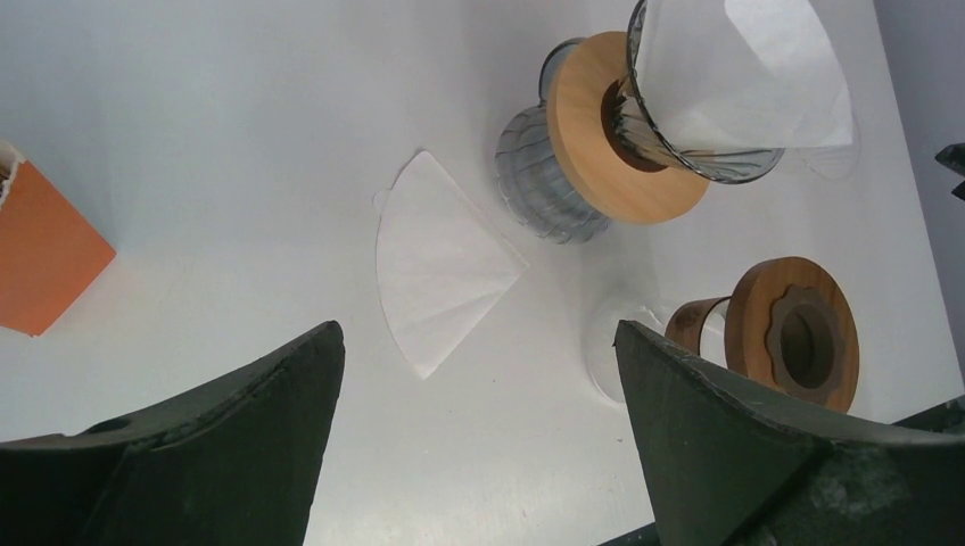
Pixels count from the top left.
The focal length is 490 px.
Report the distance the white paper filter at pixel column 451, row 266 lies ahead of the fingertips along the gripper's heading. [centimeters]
The white paper filter at pixel column 451, row 266: 14.4 centimeters.
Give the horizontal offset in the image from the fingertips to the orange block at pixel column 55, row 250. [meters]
That's 0.179 meters left.
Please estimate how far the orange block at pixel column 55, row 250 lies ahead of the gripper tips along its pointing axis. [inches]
I'd say 2.2 inches.
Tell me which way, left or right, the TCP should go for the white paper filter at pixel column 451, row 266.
Confirmed: left.
